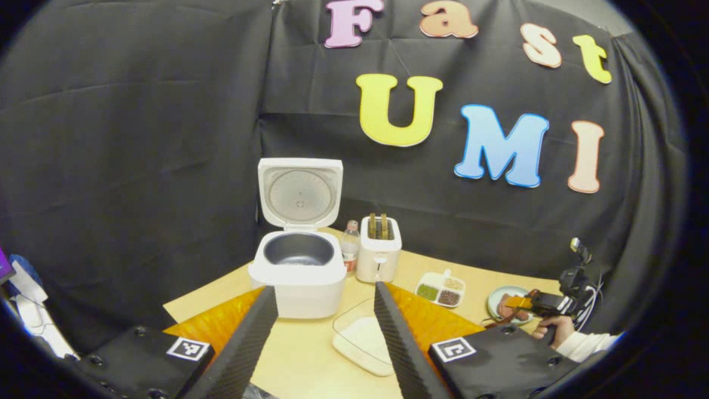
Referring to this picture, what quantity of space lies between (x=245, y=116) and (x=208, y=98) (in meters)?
0.245

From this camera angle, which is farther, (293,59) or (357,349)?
(293,59)

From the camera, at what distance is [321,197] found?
0.779 metres

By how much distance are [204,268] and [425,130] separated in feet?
4.123

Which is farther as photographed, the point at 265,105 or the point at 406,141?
the point at 265,105

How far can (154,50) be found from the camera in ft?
1.637

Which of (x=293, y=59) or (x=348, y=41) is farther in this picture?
(x=293, y=59)

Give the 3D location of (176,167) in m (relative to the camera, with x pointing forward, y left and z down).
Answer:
(0.784, 0.728, -0.134)

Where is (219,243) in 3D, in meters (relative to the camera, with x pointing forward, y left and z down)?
(1.069, 0.677, 0.268)

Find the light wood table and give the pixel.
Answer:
(311, 372)

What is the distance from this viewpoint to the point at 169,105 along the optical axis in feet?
2.205

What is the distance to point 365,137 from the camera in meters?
1.000

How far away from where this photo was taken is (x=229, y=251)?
1.142m

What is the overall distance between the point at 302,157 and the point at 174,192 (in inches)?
25.36

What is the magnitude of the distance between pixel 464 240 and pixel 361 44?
1.103m

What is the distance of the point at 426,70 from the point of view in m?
0.812

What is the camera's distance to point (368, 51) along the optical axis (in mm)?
878

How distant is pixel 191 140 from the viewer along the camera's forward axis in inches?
32.25
